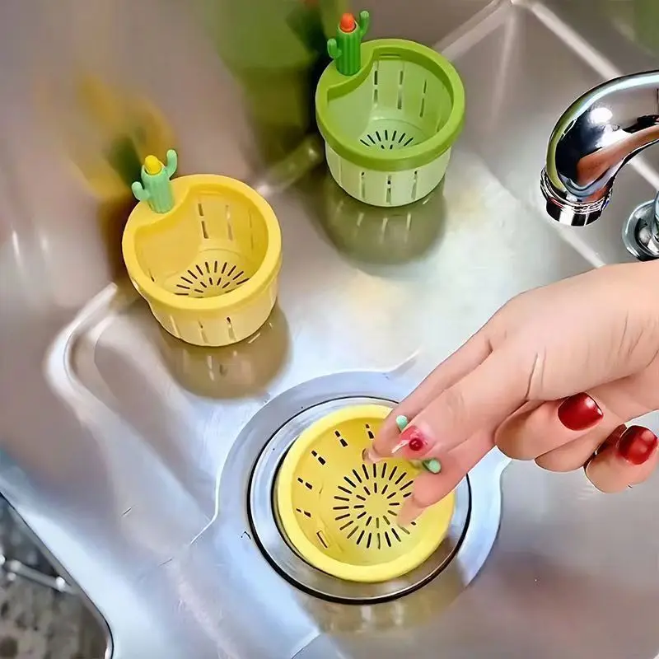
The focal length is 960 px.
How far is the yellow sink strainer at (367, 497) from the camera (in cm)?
72.0
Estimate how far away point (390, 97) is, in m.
0.785
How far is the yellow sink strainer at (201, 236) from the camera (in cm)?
73.8
